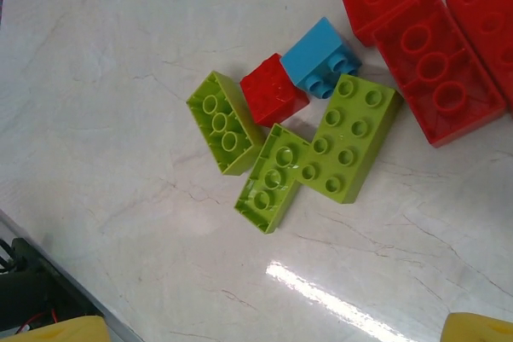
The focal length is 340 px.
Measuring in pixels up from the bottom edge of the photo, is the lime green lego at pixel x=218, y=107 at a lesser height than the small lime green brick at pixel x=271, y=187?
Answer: No.
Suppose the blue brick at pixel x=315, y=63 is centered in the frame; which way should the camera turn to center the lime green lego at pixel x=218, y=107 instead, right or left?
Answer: Left.
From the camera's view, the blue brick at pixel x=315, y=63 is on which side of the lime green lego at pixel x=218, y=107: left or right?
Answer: Right.
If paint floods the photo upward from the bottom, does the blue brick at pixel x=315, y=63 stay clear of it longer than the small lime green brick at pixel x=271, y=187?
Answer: Yes.
